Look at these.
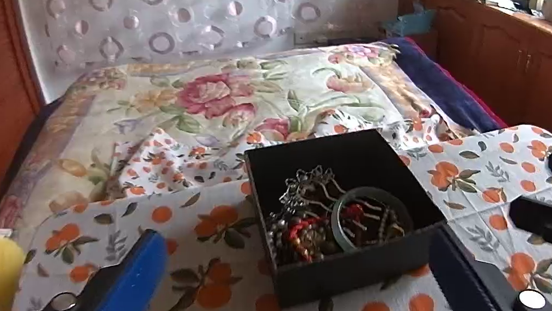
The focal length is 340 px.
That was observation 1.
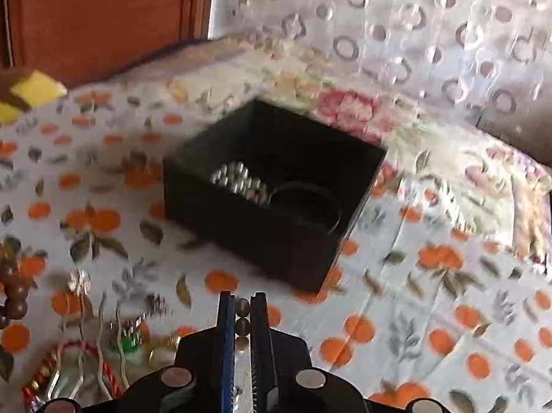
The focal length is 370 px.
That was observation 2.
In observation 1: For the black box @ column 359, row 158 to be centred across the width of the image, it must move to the left.
